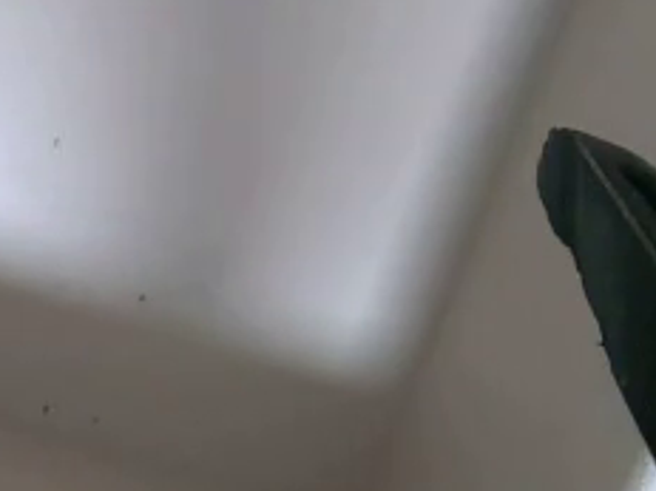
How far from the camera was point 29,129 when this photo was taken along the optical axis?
0.937 feet

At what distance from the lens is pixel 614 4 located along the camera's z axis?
31.3 centimetres

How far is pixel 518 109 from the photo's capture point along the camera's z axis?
1.092 ft

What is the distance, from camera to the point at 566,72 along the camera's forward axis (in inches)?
12.84

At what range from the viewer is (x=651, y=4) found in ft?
0.974

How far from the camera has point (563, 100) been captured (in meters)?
0.324
